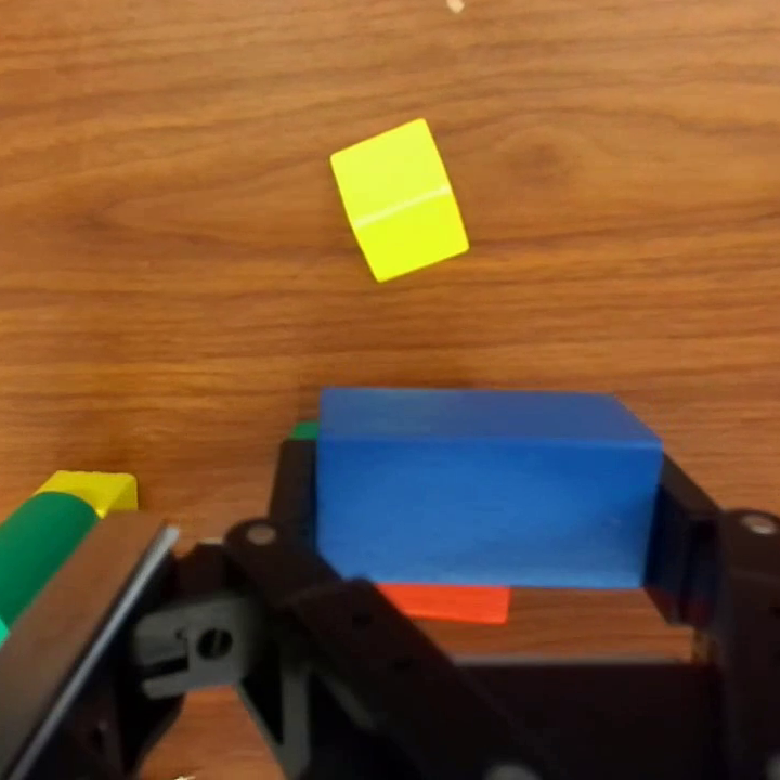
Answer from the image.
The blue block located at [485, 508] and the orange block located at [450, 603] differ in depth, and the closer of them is the blue block.
